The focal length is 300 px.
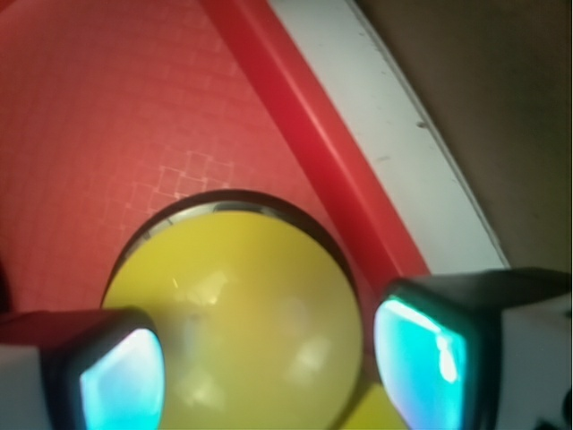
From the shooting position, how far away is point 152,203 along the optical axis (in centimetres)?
11.8

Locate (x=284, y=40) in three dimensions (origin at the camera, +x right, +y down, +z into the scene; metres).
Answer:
(0.005, -0.067, 0.109)

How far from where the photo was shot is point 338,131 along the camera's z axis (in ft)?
0.36

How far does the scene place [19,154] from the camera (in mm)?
113

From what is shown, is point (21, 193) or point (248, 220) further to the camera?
point (21, 193)

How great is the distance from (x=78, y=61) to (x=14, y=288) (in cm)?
9.8

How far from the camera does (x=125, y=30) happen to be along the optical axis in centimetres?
12.0

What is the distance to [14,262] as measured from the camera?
0.363 feet

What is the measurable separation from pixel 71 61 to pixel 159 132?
51mm

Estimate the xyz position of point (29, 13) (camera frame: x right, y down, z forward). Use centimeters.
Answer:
(-11.0, -9.3, 11.6)

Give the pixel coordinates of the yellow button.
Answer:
[243, 314]

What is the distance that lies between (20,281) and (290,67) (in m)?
0.14

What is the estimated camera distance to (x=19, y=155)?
4.45 inches

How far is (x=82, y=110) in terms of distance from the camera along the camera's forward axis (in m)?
0.12

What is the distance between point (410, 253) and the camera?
0.361ft

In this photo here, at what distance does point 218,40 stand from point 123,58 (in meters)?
0.04

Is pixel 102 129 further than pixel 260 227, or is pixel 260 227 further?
pixel 102 129
